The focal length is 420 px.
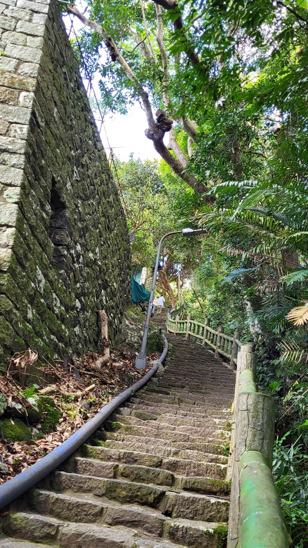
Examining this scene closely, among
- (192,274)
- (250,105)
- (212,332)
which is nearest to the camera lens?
(250,105)

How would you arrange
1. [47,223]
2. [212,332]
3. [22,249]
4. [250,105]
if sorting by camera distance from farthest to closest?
1. [212,332]
2. [250,105]
3. [47,223]
4. [22,249]

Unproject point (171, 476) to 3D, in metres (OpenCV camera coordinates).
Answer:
(0.14, 1.66, 3.39)

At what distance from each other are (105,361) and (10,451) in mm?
3710

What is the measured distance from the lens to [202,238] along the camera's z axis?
12681mm

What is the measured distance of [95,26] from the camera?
11.7 metres

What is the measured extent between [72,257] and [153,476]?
369 cm

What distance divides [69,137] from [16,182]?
228 cm

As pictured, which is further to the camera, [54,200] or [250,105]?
[250,105]

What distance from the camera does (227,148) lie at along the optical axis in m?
8.93

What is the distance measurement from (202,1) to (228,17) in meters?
0.22

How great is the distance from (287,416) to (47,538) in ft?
14.8

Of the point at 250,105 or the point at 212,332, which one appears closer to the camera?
the point at 250,105

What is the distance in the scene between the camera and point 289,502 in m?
3.74

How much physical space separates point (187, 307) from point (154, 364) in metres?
10.3

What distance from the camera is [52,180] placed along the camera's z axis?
559 centimetres

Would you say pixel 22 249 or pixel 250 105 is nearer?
pixel 22 249

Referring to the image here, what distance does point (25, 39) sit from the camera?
5282mm

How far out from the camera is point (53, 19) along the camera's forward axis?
19.2 ft

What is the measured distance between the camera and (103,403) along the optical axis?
17.0 feet

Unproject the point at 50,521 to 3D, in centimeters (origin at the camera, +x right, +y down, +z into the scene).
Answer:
(-64, 153, 255)

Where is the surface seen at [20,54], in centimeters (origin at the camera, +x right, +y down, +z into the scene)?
(-163, -268, 517)

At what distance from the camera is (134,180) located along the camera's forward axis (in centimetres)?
1909
